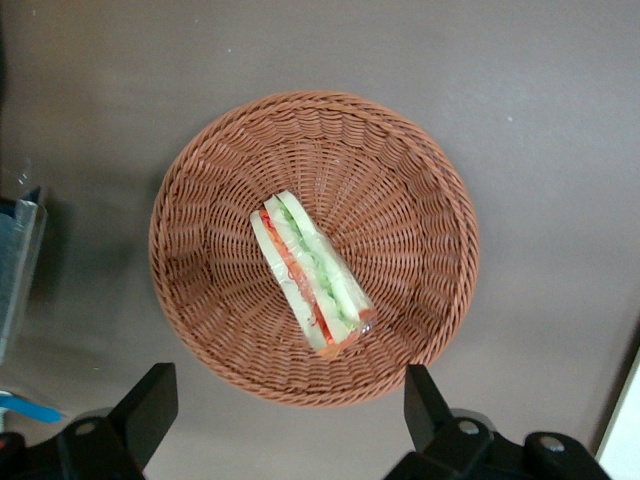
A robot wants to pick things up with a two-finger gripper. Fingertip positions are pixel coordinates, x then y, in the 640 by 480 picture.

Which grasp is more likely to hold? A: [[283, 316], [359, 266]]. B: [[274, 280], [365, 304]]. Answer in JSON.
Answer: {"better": "A", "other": "slips"}

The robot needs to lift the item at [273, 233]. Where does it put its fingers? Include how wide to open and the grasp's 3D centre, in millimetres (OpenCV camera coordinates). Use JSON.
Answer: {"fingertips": [[279, 317], [352, 253]], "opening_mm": 81, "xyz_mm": [-6, 33, 312]}

